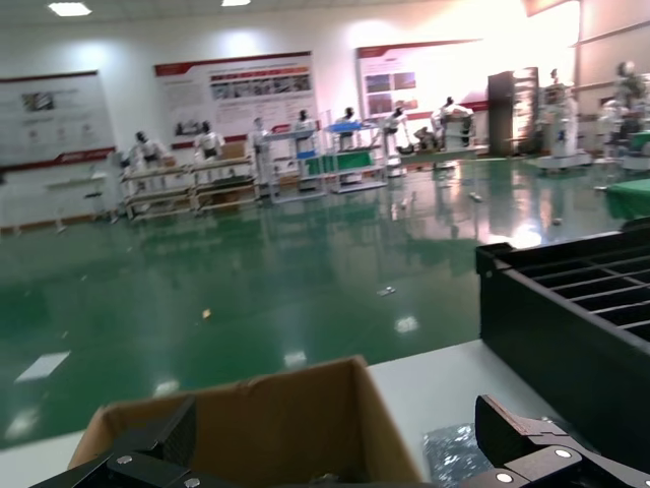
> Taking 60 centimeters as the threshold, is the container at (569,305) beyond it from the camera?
No.
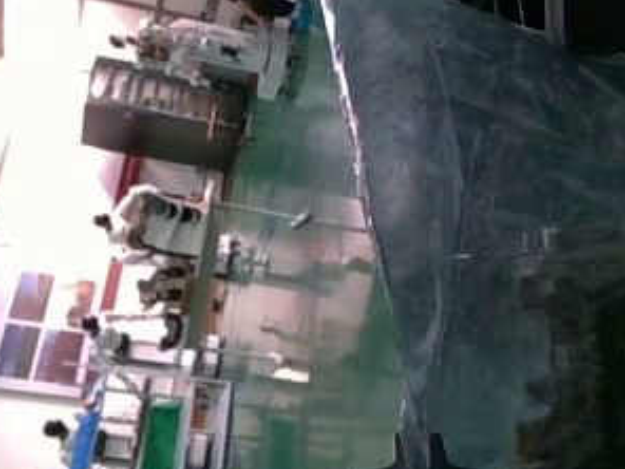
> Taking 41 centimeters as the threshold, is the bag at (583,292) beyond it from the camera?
No.
